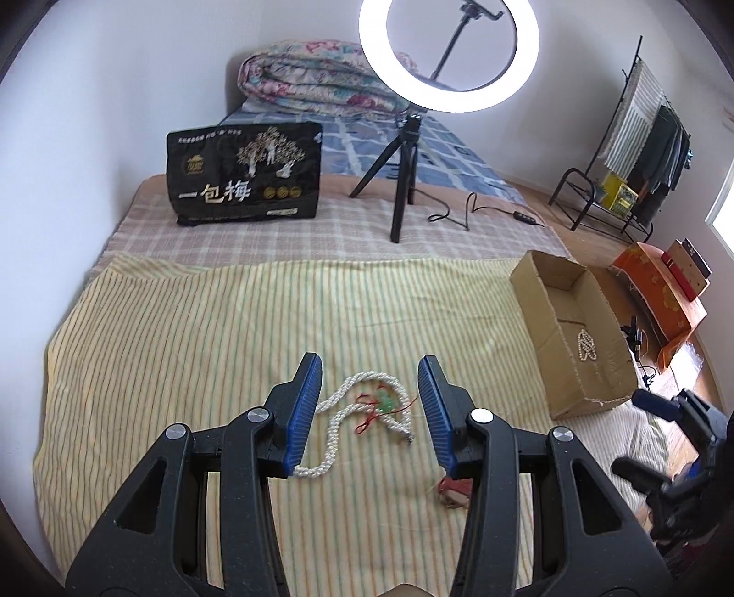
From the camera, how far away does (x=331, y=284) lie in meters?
0.35

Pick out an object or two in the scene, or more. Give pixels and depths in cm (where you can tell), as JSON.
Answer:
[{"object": "twisted pearl rope necklace", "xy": [340, 413]}, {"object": "yellow striped cloth", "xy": [184, 349], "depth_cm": 24.3}]

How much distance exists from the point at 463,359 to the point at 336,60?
1.04 meters

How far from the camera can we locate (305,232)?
41.0 cm

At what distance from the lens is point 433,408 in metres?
0.09

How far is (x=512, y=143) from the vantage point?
1611mm

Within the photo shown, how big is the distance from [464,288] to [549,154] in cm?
205.7

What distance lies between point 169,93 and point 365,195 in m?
0.53

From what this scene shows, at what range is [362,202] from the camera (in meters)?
0.50

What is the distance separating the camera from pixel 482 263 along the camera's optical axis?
0.44 m

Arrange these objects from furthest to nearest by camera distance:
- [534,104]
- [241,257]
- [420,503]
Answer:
1. [534,104]
2. [241,257]
3. [420,503]

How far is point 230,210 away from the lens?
0.38 m

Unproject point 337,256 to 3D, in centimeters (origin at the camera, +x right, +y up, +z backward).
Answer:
(-4.1, 4.5, -38.4)

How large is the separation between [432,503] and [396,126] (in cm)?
116.8

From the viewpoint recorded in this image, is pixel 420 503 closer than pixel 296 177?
Yes

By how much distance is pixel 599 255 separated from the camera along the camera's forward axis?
144.7 centimetres

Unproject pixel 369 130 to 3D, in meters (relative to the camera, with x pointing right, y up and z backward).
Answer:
(0.003, 0.565, -0.892)

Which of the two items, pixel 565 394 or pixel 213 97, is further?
pixel 213 97
